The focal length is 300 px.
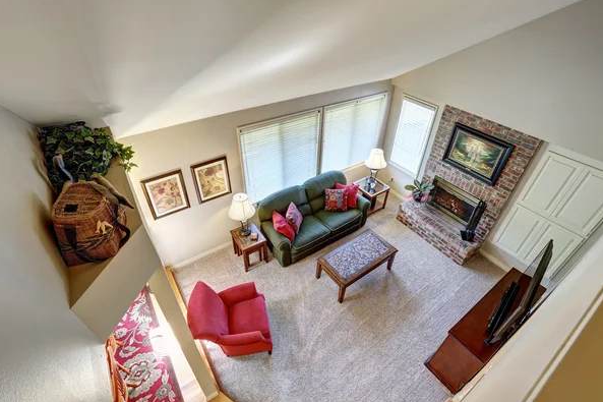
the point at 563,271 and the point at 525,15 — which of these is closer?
the point at 525,15

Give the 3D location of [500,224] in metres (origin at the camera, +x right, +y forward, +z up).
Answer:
(3.05, 4.53, -0.36)

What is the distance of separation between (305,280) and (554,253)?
3.40 meters

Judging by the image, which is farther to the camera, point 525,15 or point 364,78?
point 364,78

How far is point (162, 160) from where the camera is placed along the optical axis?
367 cm

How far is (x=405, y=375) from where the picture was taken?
11.3 feet

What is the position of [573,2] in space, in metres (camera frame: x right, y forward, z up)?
(2.53, 2.76, 1.85)

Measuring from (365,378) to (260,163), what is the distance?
10.4 ft

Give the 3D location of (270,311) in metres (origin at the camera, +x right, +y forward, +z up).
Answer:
(-0.42, 4.03, -1.51)

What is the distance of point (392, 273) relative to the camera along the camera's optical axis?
4.55m

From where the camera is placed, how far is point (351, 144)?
5.55 meters

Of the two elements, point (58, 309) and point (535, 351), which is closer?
point (535, 351)

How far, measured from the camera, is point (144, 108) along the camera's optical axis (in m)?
2.22

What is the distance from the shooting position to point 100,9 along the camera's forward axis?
0.92m

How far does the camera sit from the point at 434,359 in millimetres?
3309

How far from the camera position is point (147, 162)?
3.59 meters

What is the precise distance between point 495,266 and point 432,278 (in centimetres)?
113

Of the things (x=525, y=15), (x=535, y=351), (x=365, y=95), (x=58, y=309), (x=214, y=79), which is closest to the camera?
(x=535, y=351)

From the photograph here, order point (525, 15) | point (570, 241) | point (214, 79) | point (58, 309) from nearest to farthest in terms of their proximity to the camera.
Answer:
point (58, 309)
point (214, 79)
point (525, 15)
point (570, 241)

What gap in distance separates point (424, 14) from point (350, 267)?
303cm

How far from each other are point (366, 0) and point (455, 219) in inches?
175

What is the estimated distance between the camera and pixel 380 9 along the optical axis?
1.66m

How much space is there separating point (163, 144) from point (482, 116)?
4.28 meters
